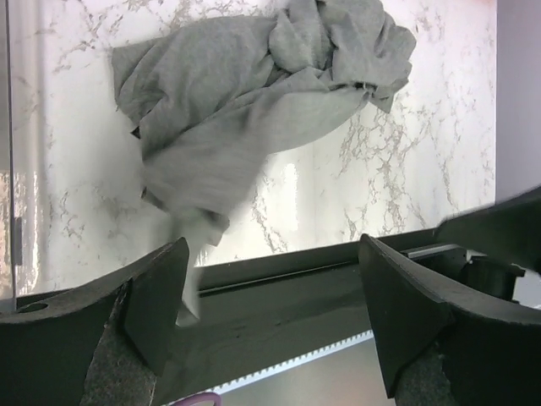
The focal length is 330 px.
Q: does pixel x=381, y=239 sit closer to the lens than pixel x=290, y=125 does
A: No.
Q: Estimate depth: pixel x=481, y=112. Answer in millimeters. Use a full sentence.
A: From the lens, pixel x=481, y=112 is about 695 millimeters away.
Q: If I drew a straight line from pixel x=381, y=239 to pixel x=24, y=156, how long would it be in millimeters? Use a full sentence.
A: The vector from pixel x=381, y=239 to pixel x=24, y=156 has a length of 491 millimeters.
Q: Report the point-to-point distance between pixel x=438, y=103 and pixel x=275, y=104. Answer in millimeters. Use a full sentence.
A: In the real scene, pixel x=438, y=103 and pixel x=275, y=104 are separated by 401 millimeters, point to point.
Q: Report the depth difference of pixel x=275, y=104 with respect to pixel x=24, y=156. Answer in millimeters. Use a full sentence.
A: Relative to pixel x=24, y=156, pixel x=275, y=104 is further back by 67 millimeters.
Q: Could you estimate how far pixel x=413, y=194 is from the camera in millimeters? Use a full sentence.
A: Pixel x=413, y=194 lies at roughly 590 millimeters from the camera.
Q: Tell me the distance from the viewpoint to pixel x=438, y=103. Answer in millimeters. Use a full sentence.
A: Pixel x=438, y=103 is at a depth of 615 millimeters.
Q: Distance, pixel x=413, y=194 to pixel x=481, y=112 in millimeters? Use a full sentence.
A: Between pixel x=413, y=194 and pixel x=481, y=112, the distance is 280 millimeters.
